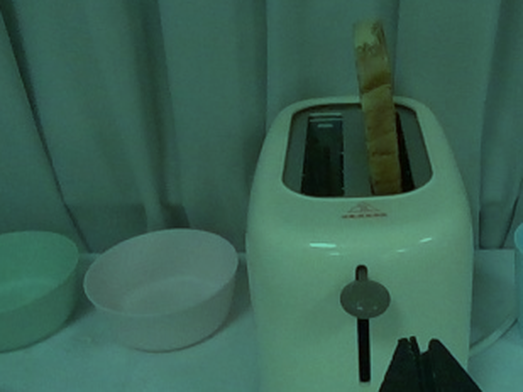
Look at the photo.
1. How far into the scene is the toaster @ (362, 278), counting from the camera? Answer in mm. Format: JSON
{"result_mm": 340}
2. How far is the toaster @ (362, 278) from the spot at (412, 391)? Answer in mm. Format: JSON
{"result_mm": 260}
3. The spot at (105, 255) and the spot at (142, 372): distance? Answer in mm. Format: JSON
{"result_mm": 108}
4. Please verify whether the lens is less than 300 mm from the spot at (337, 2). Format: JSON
{"result": false}
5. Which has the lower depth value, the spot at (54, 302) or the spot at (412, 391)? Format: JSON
{"result": "spot at (412, 391)"}
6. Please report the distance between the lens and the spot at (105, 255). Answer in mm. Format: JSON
{"result_mm": 565}
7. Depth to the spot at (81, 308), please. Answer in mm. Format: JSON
{"result_mm": 580}
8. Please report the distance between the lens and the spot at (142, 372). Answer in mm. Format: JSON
{"result_mm": 505}
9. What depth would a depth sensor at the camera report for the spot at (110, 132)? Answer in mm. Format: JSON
{"result_mm": 576}
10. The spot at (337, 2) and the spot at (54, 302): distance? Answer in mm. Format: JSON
{"result_mm": 314}
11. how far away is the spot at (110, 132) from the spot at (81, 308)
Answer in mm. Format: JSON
{"result_mm": 149}
